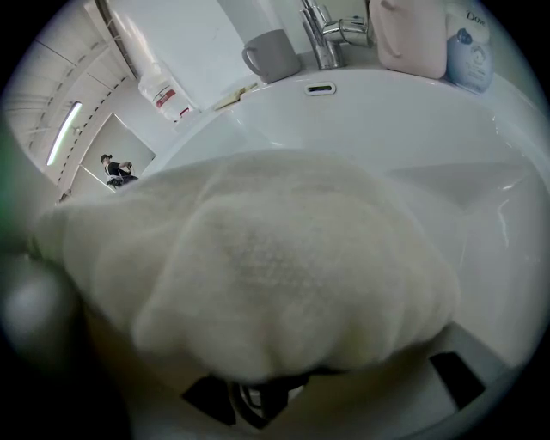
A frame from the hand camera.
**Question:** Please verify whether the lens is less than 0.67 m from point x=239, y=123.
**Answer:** yes

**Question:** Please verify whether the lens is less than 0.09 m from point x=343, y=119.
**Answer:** no

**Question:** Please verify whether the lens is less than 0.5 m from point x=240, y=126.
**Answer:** yes

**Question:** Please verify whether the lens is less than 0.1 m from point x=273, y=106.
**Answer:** no

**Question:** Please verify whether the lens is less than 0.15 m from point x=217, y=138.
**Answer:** no

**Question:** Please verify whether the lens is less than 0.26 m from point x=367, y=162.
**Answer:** yes

